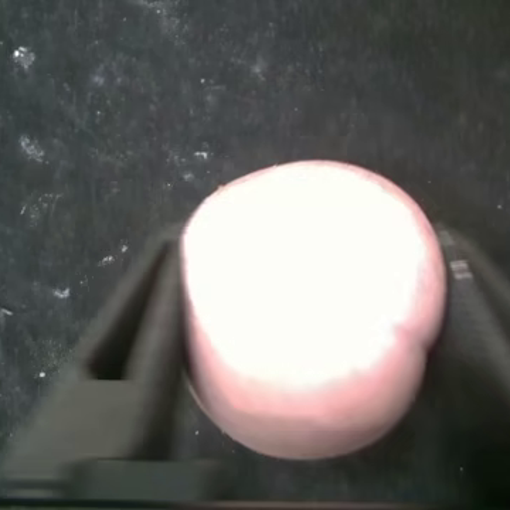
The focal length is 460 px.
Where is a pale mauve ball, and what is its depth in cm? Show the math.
Location: (312, 257)
Endpoints: (306, 161), (325, 457)
Apparent size = √((325 - 306)² + (457 - 161)²) = 297 px
Actual size ≈ 6.5 cm
Distance = focal length · actual size / apparent size = 460 · 6.5 / 297 = 10.1 cm
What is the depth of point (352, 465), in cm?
13.4
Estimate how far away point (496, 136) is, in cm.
13.2
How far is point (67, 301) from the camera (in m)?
0.14
